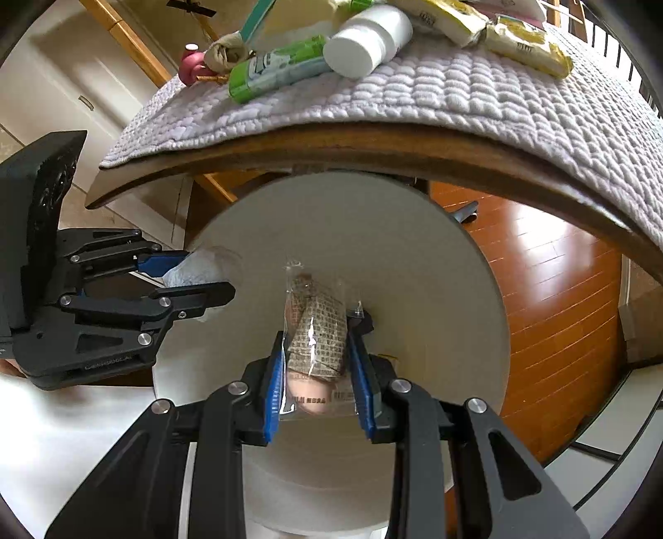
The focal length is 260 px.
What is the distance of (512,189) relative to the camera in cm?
6.6

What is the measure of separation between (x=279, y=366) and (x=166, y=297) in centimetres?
7.3

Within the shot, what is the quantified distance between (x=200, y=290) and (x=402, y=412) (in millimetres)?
118

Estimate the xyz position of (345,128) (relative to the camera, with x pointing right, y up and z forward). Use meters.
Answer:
(0.010, 0.060, 0.089)

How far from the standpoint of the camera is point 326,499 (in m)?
0.150

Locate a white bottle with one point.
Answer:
(368, 40)

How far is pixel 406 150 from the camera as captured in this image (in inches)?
3.05

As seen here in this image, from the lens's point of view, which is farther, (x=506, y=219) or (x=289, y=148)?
(x=506, y=219)

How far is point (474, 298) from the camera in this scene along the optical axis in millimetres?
133

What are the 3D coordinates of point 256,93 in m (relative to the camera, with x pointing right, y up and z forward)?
(-0.036, 0.104, 0.112)

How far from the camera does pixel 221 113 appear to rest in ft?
0.396

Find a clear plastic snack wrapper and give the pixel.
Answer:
[316, 336]

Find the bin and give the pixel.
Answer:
[414,257]

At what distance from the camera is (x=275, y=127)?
0.101m

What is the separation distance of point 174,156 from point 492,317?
0.219 metres

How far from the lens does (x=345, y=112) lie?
88mm

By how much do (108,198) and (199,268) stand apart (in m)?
0.167

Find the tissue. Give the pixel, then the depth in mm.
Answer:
[194,270], 143 mm

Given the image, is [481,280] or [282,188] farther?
[282,188]

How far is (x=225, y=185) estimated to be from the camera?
103.2cm

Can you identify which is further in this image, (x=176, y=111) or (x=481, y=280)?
(x=176, y=111)
